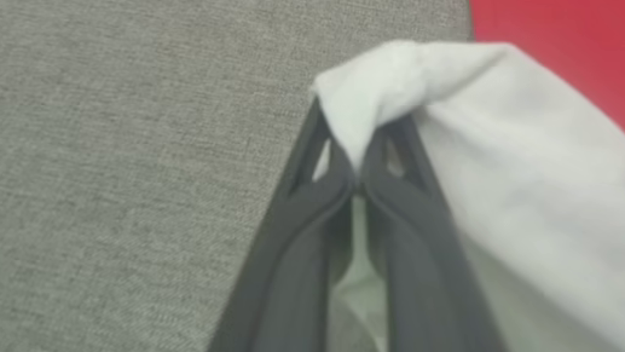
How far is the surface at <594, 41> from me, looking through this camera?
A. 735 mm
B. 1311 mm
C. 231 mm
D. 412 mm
C
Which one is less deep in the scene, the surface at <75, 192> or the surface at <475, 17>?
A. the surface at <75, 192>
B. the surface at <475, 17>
A
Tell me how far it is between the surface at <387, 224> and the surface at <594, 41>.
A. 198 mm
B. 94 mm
A
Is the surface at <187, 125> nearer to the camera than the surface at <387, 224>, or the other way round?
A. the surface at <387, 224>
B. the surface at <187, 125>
A
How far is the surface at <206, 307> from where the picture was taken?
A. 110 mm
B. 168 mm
B
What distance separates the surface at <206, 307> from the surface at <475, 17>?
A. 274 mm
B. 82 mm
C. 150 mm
C
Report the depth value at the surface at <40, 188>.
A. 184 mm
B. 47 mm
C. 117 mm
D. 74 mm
A
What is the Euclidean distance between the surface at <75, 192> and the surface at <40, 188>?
10 mm
